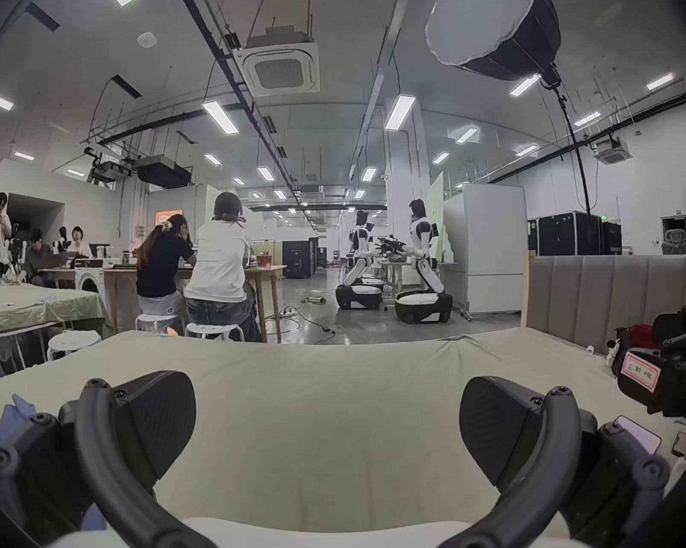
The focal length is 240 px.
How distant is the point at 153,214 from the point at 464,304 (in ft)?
26.80

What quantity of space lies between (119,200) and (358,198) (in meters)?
7.72

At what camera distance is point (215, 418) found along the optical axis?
1.399 ft

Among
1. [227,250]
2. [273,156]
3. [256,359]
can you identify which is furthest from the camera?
[273,156]

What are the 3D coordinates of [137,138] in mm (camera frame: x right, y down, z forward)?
(-5928, -3874, 4536)

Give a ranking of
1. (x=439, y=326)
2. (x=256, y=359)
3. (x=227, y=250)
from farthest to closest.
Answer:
(x=439, y=326) > (x=227, y=250) > (x=256, y=359)

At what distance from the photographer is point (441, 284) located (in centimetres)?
288.8

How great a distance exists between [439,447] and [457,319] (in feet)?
9.35

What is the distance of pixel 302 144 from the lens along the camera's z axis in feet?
23.90

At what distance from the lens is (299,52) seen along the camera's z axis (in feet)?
6.55

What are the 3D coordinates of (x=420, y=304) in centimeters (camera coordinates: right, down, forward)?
(91.0, 36.4, 275.1)

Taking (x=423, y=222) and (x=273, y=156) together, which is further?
(x=273, y=156)

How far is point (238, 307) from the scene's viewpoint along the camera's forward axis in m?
1.30

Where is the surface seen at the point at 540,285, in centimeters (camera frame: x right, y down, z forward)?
(91.0, 6.7, 88.0)

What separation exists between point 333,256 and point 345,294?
14.387ft

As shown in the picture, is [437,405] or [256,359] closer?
[437,405]

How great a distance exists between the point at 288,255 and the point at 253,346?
6759mm

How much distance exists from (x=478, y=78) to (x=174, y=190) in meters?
8.65

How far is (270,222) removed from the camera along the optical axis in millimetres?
7701

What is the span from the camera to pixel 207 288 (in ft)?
3.90

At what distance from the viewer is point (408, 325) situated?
280.4 cm

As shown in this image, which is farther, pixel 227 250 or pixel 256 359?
pixel 227 250

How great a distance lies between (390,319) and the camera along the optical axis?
308.9 cm
